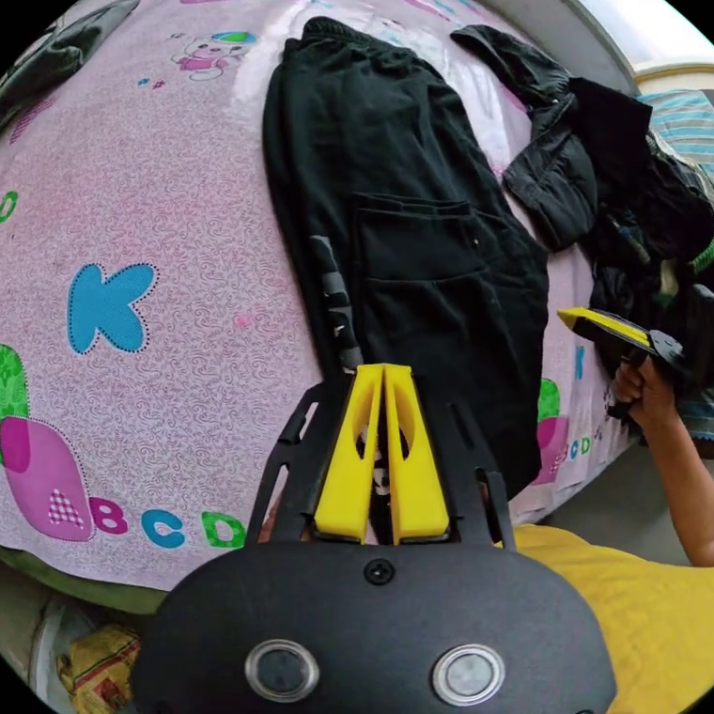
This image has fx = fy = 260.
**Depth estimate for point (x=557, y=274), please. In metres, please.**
0.349 metres

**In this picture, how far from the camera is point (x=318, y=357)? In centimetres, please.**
21.1 centimetres

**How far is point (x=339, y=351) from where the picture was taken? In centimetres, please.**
20.8 centimetres

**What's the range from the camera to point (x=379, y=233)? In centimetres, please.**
20.4 centimetres

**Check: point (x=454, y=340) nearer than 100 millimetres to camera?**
no

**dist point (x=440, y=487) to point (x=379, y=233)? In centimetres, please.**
19.5 centimetres

